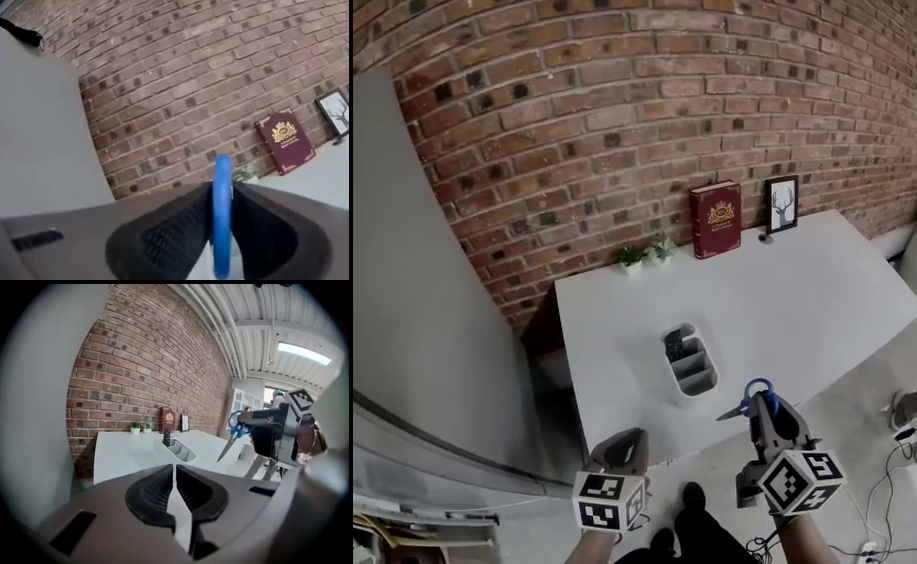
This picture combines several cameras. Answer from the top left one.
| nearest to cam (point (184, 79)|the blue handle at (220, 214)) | The blue handle at (220, 214) |
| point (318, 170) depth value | 45.4 cm |
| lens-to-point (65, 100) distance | 65.6 cm |
